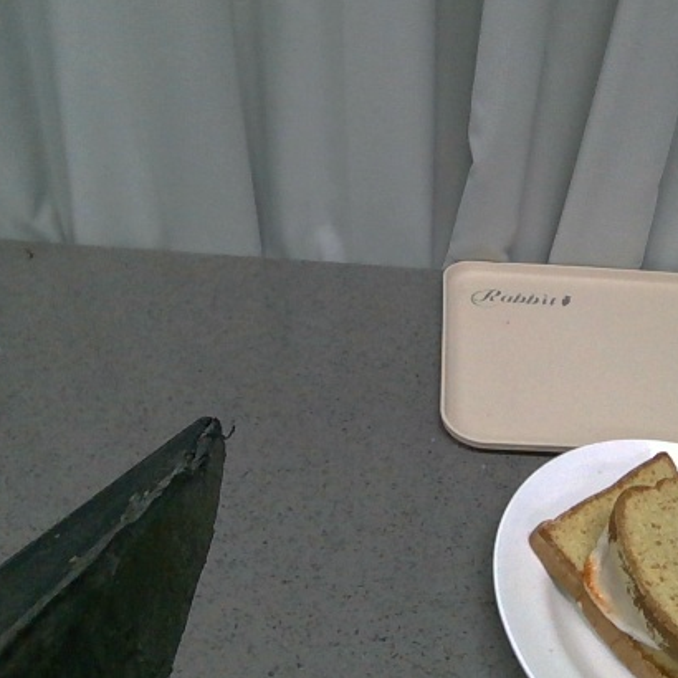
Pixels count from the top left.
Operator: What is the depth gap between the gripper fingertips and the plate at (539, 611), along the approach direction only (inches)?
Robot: around 6.0 inches
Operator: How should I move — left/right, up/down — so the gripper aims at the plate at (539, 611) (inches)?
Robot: right: 1.9 inches, then down: 9.8 inches
